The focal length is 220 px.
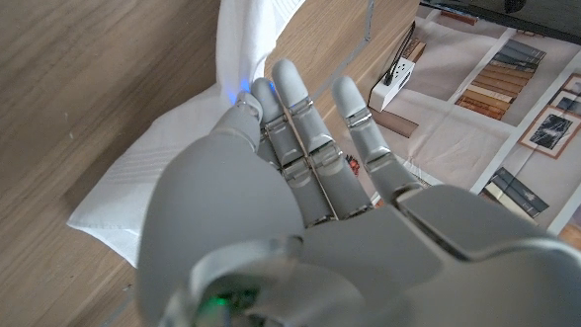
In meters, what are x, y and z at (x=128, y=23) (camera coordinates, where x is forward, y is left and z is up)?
(0.164, 0.126, 0.101)

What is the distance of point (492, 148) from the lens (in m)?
0.570

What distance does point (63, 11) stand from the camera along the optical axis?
136 mm

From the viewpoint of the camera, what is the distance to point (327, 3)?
1.058 ft

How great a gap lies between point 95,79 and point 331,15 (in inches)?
12.48

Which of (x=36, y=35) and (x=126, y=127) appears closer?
(x=36, y=35)

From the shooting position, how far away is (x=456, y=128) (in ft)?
2.005

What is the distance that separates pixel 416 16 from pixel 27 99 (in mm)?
927

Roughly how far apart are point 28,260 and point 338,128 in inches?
24.47

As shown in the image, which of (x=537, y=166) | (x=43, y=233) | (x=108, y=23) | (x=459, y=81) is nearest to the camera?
(x=108, y=23)

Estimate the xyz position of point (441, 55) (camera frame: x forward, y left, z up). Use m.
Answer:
(0.698, -0.451, 0.298)

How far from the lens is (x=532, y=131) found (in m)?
0.565

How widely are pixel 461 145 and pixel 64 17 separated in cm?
74.0

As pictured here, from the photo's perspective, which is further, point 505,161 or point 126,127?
point 505,161

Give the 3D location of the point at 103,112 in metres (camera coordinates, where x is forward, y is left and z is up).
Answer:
(0.183, 0.165, 0.042)

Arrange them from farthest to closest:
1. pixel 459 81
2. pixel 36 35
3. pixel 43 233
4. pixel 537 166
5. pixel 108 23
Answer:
pixel 459 81
pixel 537 166
pixel 43 233
pixel 108 23
pixel 36 35

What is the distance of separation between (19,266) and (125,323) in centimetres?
26.9

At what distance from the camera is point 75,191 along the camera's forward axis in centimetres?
20.0

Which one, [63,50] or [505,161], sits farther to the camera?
[505,161]

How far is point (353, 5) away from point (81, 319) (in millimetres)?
613

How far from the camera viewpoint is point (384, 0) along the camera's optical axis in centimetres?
43.5

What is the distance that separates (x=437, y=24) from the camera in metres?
0.718

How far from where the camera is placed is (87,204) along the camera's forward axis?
0.683 feet
